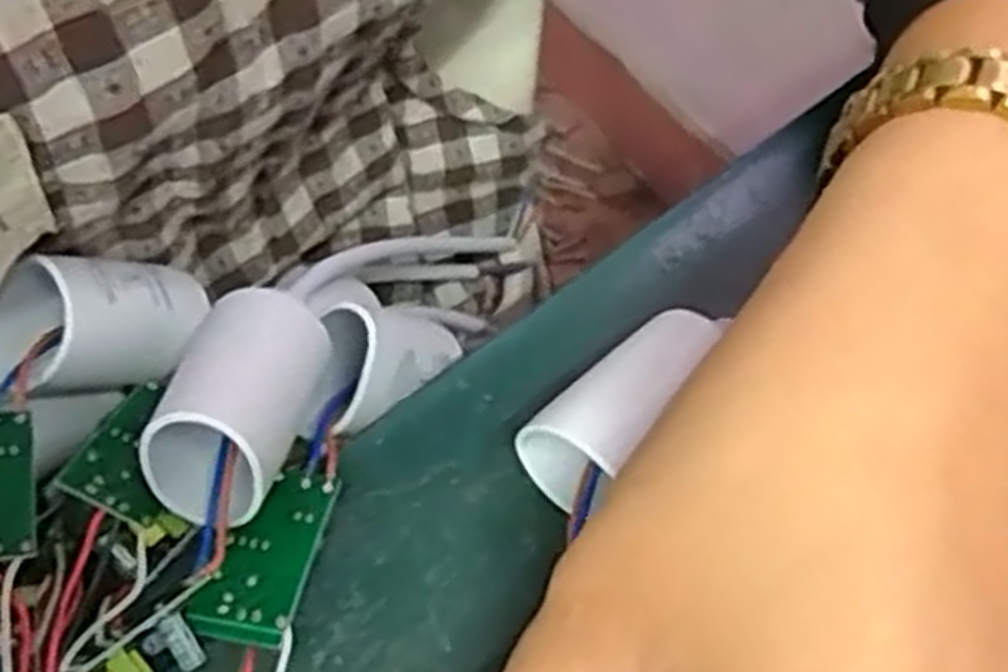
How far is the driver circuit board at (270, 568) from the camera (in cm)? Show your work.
Edges: (319, 470), (204, 644)
True span ~ 4.2 cm
Apparent span = sqrt((319 - 204)**2 + (644 - 470)**2) = 209 px
Focal length ~ 1110 px
Depth = focal length * true span / apparent span = 1110 * 4.2 / 209 = 22.3 cm
